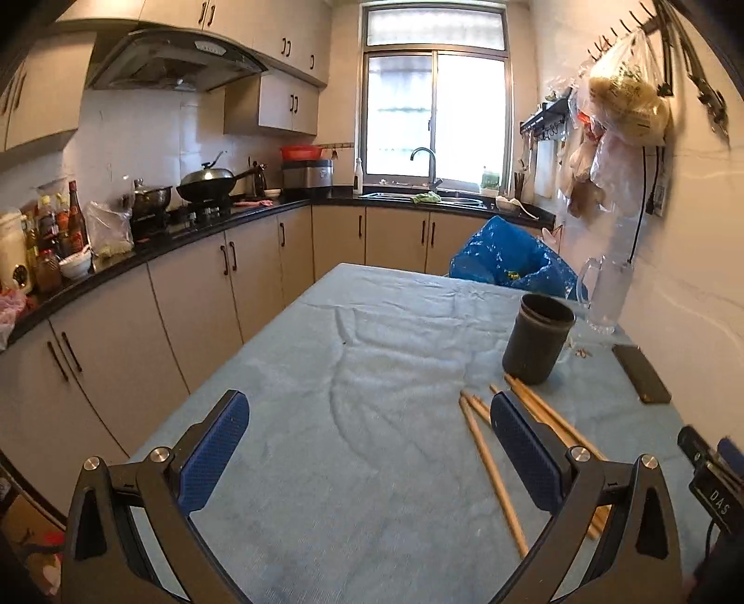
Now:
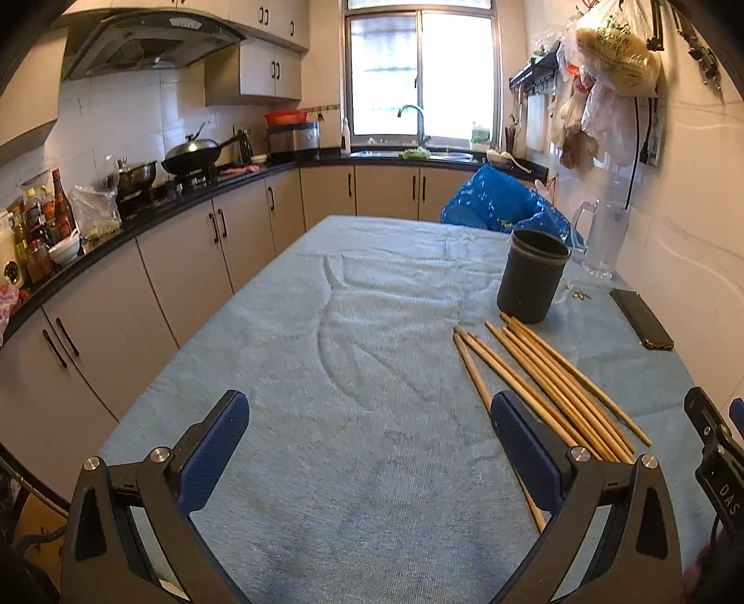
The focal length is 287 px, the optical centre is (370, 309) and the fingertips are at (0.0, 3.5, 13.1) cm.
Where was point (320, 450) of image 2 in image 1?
[329, 508]
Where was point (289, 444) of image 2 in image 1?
[299, 501]
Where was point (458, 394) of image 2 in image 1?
[461, 457]
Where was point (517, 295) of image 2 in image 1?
[522, 359]
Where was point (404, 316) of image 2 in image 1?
[413, 377]
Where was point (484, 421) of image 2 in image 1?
[484, 482]
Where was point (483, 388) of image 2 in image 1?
[485, 451]
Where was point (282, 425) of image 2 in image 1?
[292, 482]
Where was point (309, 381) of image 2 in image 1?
[321, 441]
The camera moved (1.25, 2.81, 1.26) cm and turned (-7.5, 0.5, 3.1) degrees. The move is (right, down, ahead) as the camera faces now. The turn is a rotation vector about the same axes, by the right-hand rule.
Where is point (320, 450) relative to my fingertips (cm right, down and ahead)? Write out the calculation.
Same point in image 1: (329, 508)
Lens distortion: significant, but it mostly cancels in the depth
Corrected for the turn = (329, 508) rotated by (7.5, -0.5, -3.1) degrees = (339, 459)
Disparity in x = 339 - 320 = 19 px
Pixels from centre = 339 - 370 = -31 px
Depth = (focal length · move right - pixels from centre · move ahead) / disparity = (287 · 1.25 - (-31) · 1.26) / 19 = (358.75 - (-39.06)) / 19 = 397.81 / 19 = 20.9 cm
Right of the camera ≈ -4.0 cm
Down from the camera ≈ 11.4 cm
From the fingertips = (right, down, depth) - fingertips = (-4.0, 11.4, 20.9) - (0.0, 3.5, 13.1) = (-4.0, 7.9, 7.8) cm
If I closed now, would that point be between the fingertips? no
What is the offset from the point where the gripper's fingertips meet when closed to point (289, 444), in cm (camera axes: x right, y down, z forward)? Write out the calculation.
Same point in image 1: (299, 501)
Lens distortion: significant, but it mostly cancels in the depth
Corrected for the turn = (299, 501) rotated by (7.5, -0.5, -3.1) degrees = (310, 454)
Disparity in x = 310 - 289 = 21 px
Pixels from centre = 310 - 370 = -60 px
Depth = (focal length · move right - pixels from centre · move ahead) / disparity = (287 · 1.25 - (-60) · 1.26) / 21 = (358.75 - (-75.6)) / 21 = 434.35 / 21 = 20.7 cm
Right of the camera ≈ -6.5 cm
Down from the camera ≈ 11.0 cm
From the fingertips = (right, down, depth) - fingertips = (-6.5, 11.0, 20.7) - (0.0, 3.5, 13.1) = (-6.5, 7.5, 7.6) cm
If I closed now, would that point be between the fingertips? no
